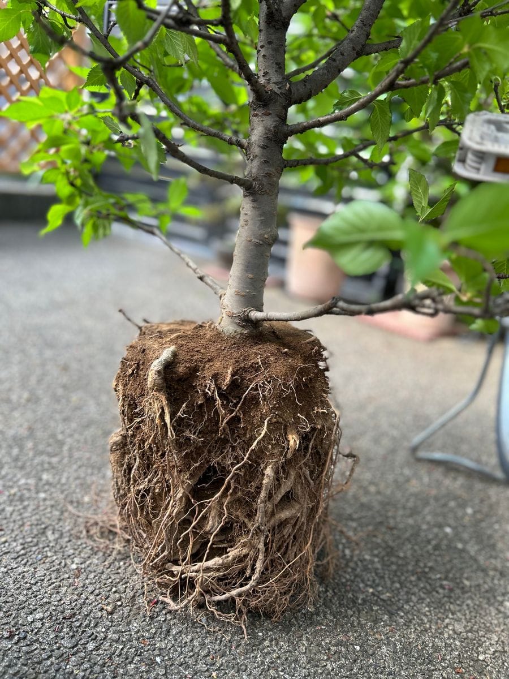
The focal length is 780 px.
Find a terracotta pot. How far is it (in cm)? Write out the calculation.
Pixel: (309, 262)
Edge pixels: (295, 213), (321, 301)
Apparent size = sqrt((321 - 295)**2 + (301 - 213)**2) = 92 px
Real size ~ 29.3 cm
Depth = focal length * real size / apparent size = 780 * 29.3 / 92 = 248.4 cm
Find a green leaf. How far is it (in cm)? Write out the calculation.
Pixel: (360, 236)
Edge pixels: (305, 246), (402, 227)
Apparent size = sqrt((402 - 305)**2 + (246 - 227)**2) = 99 px
Real size ~ 8.0 cm
Depth = focal length * real size / apparent size = 780 * 8.0 / 99 = 63.0 cm
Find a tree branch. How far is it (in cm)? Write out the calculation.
Pixel: (357, 149)
Edge pixels: (285, 166), (450, 121)
Apparent size = sqrt((450 - 285)**2 + (166 - 121)**2) = 171 px
Real size ~ 20.0 cm
Depth = focal length * real size / apparent size = 780 * 20.0 / 171 = 91.2 cm
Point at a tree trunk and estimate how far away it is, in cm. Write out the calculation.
Pixel: (261, 176)
Edge pixels: (241, 330), (268, 4)
Apparent size = sqrt((268 - 241)**2 + (330 - 4)**2) = 327 px
Real size ~ 36.1 cm
Depth = focal length * real size / apparent size = 780 * 36.1 / 327 = 86.1 cm
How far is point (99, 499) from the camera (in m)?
1.10
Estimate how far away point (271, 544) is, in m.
0.89
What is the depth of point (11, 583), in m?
0.89
